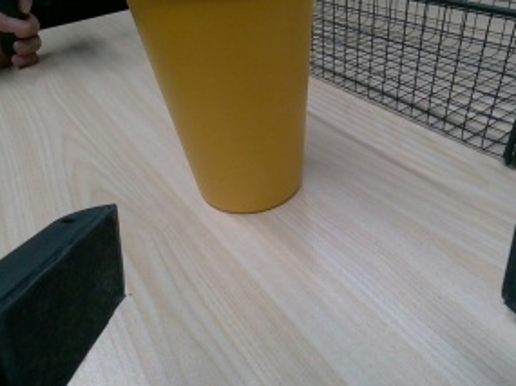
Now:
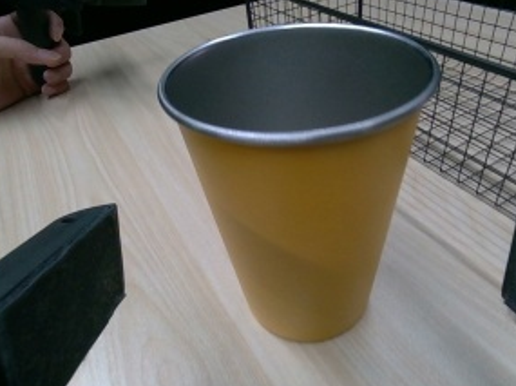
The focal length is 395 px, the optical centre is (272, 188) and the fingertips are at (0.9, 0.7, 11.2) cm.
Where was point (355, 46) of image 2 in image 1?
out of view
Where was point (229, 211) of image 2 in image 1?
[171, 71]
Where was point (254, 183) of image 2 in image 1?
[187, 34]
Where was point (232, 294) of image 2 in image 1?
[187, 189]
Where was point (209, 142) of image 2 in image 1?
out of view
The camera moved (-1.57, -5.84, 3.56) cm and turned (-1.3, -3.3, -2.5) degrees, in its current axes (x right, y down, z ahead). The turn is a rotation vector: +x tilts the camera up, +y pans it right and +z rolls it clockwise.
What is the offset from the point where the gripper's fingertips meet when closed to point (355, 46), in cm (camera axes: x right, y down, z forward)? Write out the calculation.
Same point in image 1: out of view, so can't triangulate
Estimated depth ~ 14.9 cm
Right of the camera = (x - centre x) * depth / focal length = (355 - 272) * 14.9 / 395 = 3.1 cm
Down from the camera = (y - centre y) * depth / focal length = (46 - 188) * 14.9 / 395 = -5.4 cm
Offset = (right, down, depth) - fingertips = (3.1, -5.4, 14.9) - (0.9, 0.7, 11.2) = (2.2, -6.1, 3.7) cm
Would the fingertips close on that exact spot? no
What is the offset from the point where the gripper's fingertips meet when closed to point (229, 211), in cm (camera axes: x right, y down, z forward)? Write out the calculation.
Same point in image 1: (171, 71)
Lens distortion: small
With the camera's turn undone = (171, 71) rotated by (1.3, 3.3, 2.5) degrees = (200, 59)
Shift in y = 59 - 211 = -152 px
Pixels from centre = 59 - 188 = -129 px
Depth = (focal length * move down - pixels from centre * move ahead) / shift = (395 * (-5.84) - (-129) * 3.56) / (-152) = (-2306.8 - (-459.24)) / (-152) = -1847.56 / (-152) = 12.2 cm
Right of the camera = (x - centre x) * depth / focal length = (229 - 272) * 12.2 / 395 = -1.3 cm
Down from the camera = (y - centre y) * depth / focal length = (211 - 188) * 12.2 / 395 = 0.7 cm
Offset = (right, down, depth) - fingertips = (-1.3, 0.7, 12.2) - (0.9, 0.7, 11.2) = (-2.2, 0.0, 1.0) cm
Would the fingertips close on that exact spot? maybe
